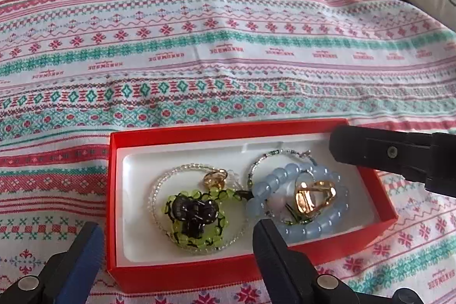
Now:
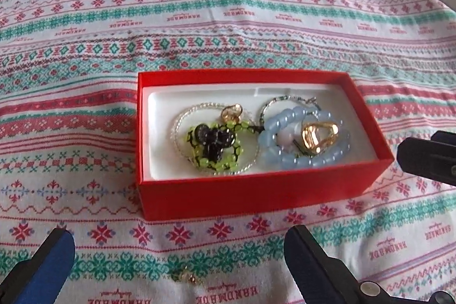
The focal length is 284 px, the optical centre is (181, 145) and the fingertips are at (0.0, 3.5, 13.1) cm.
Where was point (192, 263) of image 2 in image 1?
out of view
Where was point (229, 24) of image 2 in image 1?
[215, 63]
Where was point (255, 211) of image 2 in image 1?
[244, 281]
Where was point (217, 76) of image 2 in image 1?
[200, 133]
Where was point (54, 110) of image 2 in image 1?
[28, 167]
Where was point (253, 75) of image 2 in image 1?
[241, 129]
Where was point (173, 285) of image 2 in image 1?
out of view
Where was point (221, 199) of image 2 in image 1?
[204, 277]
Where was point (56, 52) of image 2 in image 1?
[30, 101]
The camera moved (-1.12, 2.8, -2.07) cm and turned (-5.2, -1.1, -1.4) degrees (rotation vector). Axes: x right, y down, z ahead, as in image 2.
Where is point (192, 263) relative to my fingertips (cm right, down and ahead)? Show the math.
Match in image 1: out of view, so can't triangulate
Depth: about 18.0 cm
Right of the camera: about 0.8 cm
Down from the camera: about 8.0 cm
Offset = (right, down, depth) - fingertips = (0.8, 8.0, 18.0) - (0.0, 3.5, 13.1) = (0.8, 4.5, 4.9) cm
Would closing now pinch that exact spot? no
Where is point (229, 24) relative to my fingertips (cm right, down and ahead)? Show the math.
Match in image 1: (215, 63)
Lens distortion: too large to triangulate
Depth: about 31.6 cm
Right of the camera: about 5.8 cm
Down from the camera: about -14.5 cm
Offset = (right, down, depth) - fingertips = (5.8, -14.5, 31.6) - (0.0, 3.5, 13.1) = (5.8, -18.0, 18.5) cm
Would closing now pinch that exact spot? no
